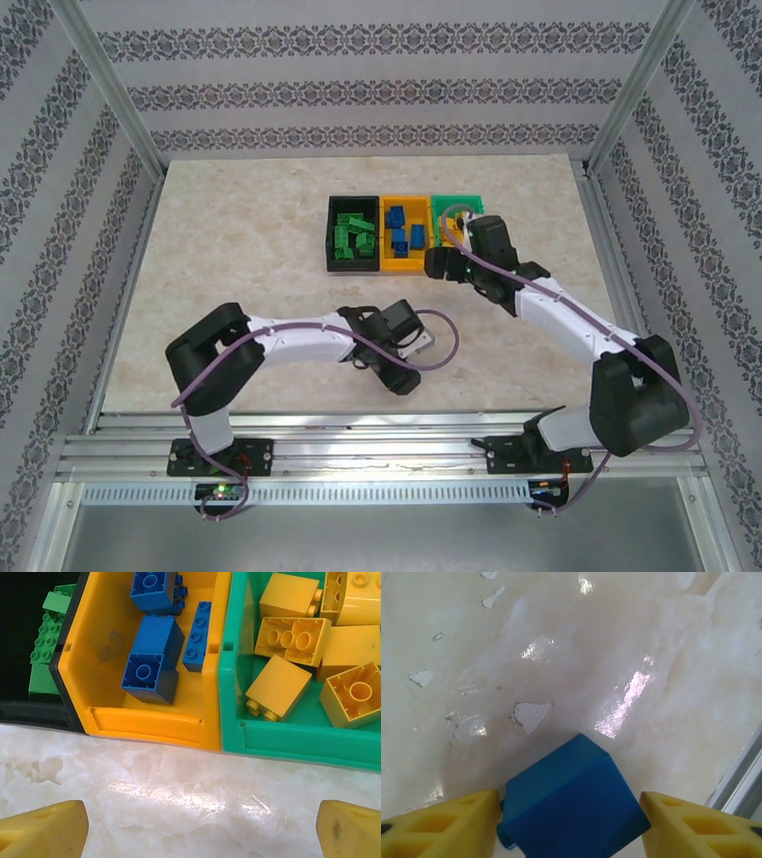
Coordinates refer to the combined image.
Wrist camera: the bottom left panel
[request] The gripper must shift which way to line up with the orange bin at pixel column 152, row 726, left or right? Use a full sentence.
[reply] Relative to my fingers, the orange bin at pixel column 152, row 726 is on my left.
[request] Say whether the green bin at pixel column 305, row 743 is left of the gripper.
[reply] No
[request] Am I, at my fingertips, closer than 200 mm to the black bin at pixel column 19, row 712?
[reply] No
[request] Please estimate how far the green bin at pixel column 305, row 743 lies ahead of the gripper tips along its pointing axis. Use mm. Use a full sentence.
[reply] The along-axis distance from the fingertips to the green bin at pixel column 305, row 743 works out to 81 mm.
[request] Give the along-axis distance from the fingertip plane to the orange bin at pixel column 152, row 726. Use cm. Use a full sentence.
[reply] The orange bin at pixel column 152, row 726 lies ahead of the gripper tips, along the gripper axis, by 11.7 cm.
